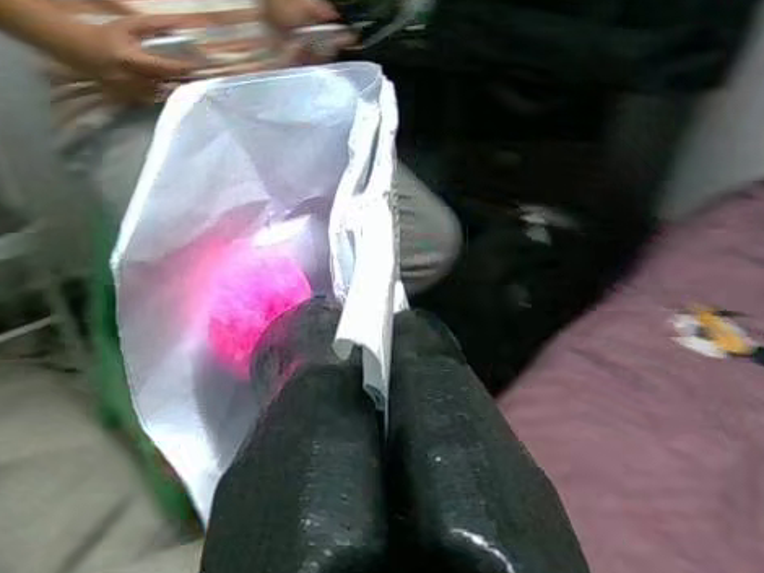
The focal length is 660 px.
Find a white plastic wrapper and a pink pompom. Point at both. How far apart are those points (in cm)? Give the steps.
White plastic wrapper: at (272, 163), depth ≈ 12.2 cm
Pink pompom: at (257, 285), depth ≈ 12.1 cm
Difference in the image plane ≈ 2.3 cm
Depth difference = 12.2 - 12.1 = 0.1 cm
Total distance = √(difference in the image plane² + depth difference²) = √(2.3² + 0.1²) = 2.3 cm
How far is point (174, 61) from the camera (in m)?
0.812
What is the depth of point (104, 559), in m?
1.021
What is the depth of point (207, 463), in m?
0.114
